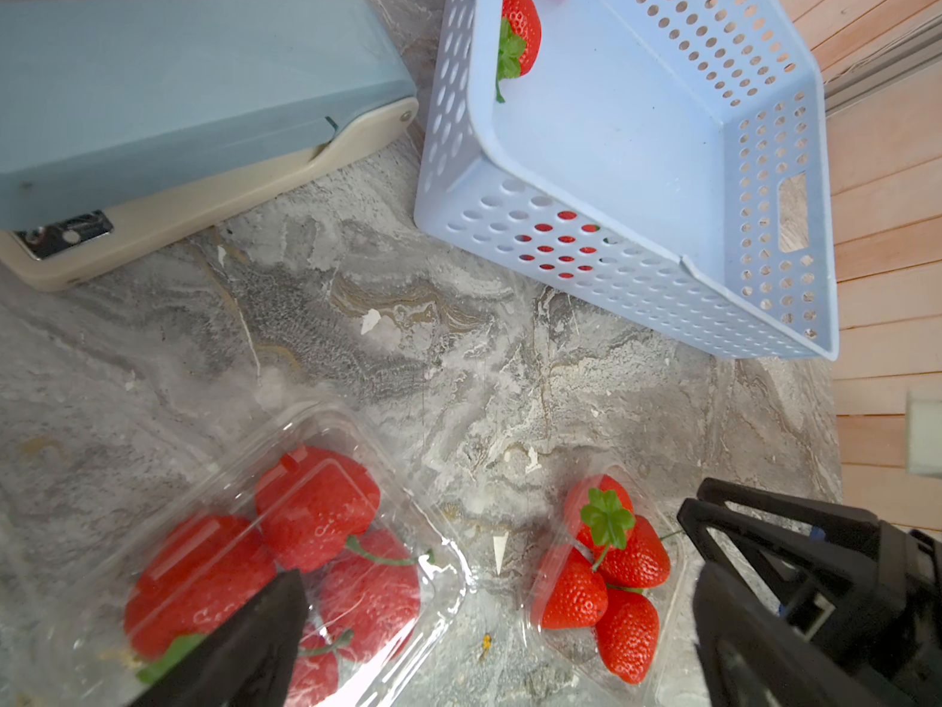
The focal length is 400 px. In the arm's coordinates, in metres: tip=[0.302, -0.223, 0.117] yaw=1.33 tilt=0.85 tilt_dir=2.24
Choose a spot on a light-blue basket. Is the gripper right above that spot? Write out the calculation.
Light-blue basket: pixel (609, 181)
Spot straight below the gripper: (390, 526)
Gap right in the picture ≈ 0.165 m
Gap up in the picture ≈ 0.202 m
Picture right, in the arm's axes = (cos(yaw), sin(yaw)) = (cos(1.33), sin(1.33)) = (0.238, 0.971)
Picture up, in the arm's axes = (-sin(yaw), cos(yaw)) = (-0.971, 0.238)
Move = gap right × picture right + gap up × picture up = 0.165 × (0.238, 0.971) + 0.202 × (-0.971, 0.238) = (-0.157, 0.208) m
New position = tip + move = (0.302, -0.223) + (-0.157, 0.208) = (0.145, -0.015) m
Distance to move = √((-0.157)² + 0.208²) = 0.261 m
Lined up (within 0.02 m)? 0.261 ≥ 0.02, so no
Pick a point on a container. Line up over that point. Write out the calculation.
Container: pixel (569, 645)
Spot straight below the gripper: (390, 526)
Gap right in the picture ≈ 0.123 m
Gap up in the picture ≈ -0.082 m
Picture right, in the arm's axes = (cos(yaw), sin(yaw)) = (cos(1.33), sin(1.33)) = (0.238, 0.971)
Picture up, in the arm's axes = (-sin(yaw), cos(yaw)) = (-0.971, 0.238)
Move = gap right × picture right + gap up × picture up = 0.123 × (0.238, 0.971) + (-0.082) × (-0.971, 0.238) = (0.109, 0.100) m
New position = tip + move = (0.302, -0.223) + (0.109, 0.100) = (0.411, -0.123) m
Distance to move = √(0.109² + 0.100²) = 0.148 m
Already lined up (within 0.02 m)? 0.148 ≥ 0.02, so no
